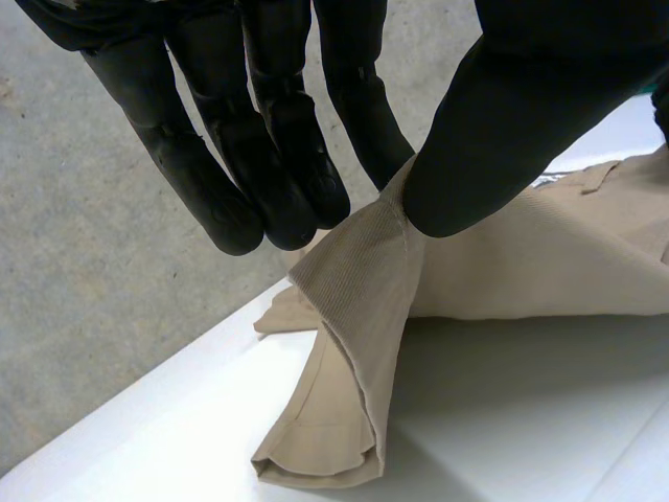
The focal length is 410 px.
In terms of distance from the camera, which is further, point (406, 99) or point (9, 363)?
point (406, 99)

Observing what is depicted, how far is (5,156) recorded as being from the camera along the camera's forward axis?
51.0 centimetres

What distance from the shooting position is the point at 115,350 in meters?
0.592

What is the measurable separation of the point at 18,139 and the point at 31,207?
8.6 cm

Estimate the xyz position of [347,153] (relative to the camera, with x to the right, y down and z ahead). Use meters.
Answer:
(0.021, -0.176, 0.713)

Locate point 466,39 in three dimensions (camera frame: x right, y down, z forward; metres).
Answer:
(0.256, -0.420, 0.794)

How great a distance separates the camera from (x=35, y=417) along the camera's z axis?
1.829ft

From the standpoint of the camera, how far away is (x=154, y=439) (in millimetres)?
456

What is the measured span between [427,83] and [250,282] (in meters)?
0.492

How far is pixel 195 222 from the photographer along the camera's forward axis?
621 mm

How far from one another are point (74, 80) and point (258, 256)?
1.131ft

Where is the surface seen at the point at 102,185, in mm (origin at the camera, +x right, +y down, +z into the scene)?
(-321, -95, 562)

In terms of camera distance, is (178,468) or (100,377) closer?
(178,468)

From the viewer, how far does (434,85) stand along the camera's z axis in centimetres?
77.6

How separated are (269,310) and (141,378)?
8.37 inches

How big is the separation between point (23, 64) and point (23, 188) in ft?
0.501

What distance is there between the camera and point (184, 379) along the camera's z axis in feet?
1.790

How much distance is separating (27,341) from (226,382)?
0.287 meters

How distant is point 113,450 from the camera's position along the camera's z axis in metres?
0.469

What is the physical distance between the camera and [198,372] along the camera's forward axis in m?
0.546
